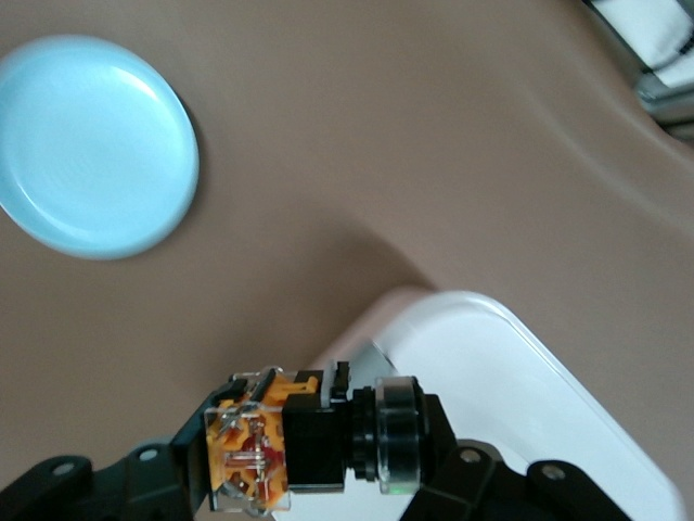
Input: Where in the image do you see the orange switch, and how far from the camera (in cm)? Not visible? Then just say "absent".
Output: [247, 443], 12.1 cm
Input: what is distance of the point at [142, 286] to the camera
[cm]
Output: Its depth is about 41.7 cm.
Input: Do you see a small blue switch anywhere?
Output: No.
